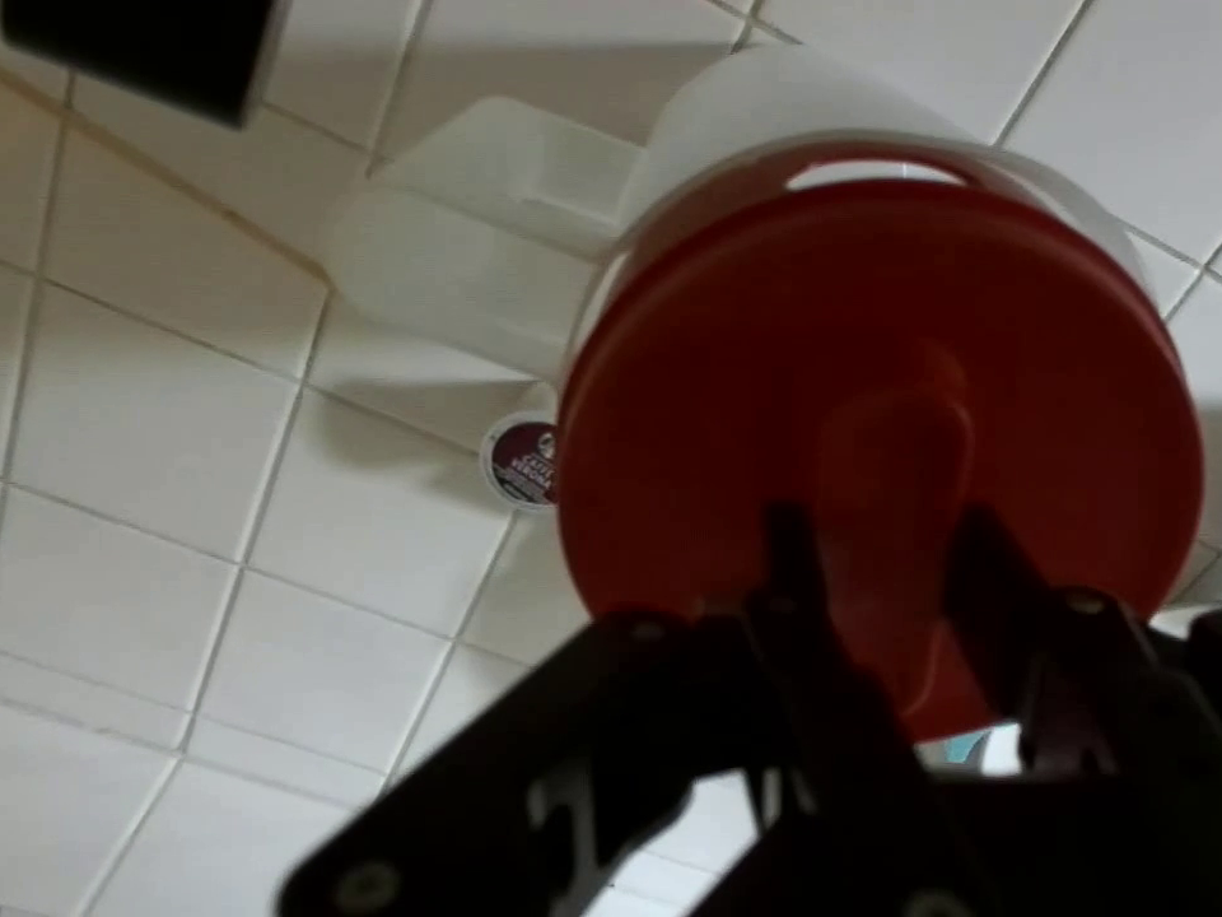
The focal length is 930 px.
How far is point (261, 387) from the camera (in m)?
0.424
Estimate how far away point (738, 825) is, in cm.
56.7
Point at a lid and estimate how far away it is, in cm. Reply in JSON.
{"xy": [882, 358], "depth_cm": 15.0}
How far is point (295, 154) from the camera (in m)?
0.374
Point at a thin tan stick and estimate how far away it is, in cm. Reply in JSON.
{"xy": [79, 122], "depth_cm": 36.6}
